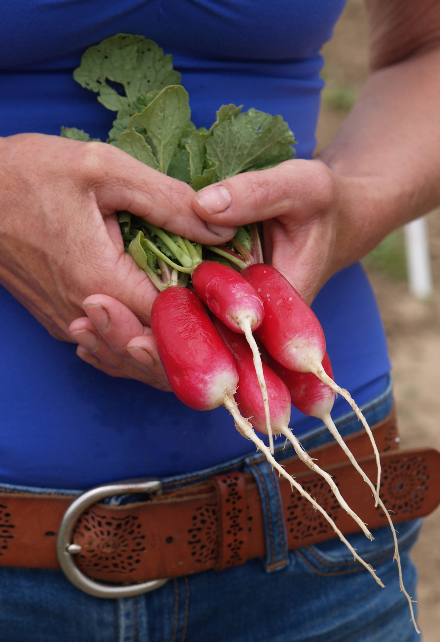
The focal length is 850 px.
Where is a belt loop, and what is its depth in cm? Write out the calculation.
Pixel: (270, 515)
Edge pixels: (261, 461), (281, 570)
Apparent span = √((281 - 261)² + (570 - 461)²) = 111 px
Real span ≈ 5.8 cm
Distance = focal length · real span / apparent span = 850 · 5.8 / 111 = 44.4 cm
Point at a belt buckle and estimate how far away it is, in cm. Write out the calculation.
Pixel: (76, 548)
Edge pixels: (91, 594), (109, 484)
Apparent span = √((109 - 91)² + (594 - 484)²) = 111 px
Real span ≈ 5.5 cm
Distance = focal length · real span / apparent span = 850 · 5.5 / 111 = 42.1 cm
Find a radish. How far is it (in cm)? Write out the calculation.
Pixel: (208, 370)
Edge pixels: (157, 298), (380, 583)
Apparent span = √((380 - 157)² + (583 - 298)²) = 362 px
Real span ≈ 16.5 cm
Distance = focal length · real span / apparent span = 850 · 16.5 / 362 = 38.7 cm
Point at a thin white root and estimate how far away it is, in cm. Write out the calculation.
Pixel: (379, 501)
Edge pixels: (329, 413), (417, 632)
Apparent span = √((417 - 329)² + (632 - 413)²) = 236 px
Real span ≈ 11.2 cm
Distance = focal length · real span / apparent span = 850 · 11.2 / 236 = 40.3 cm
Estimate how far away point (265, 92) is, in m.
0.462
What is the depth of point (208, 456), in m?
0.445
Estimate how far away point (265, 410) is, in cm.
39.4
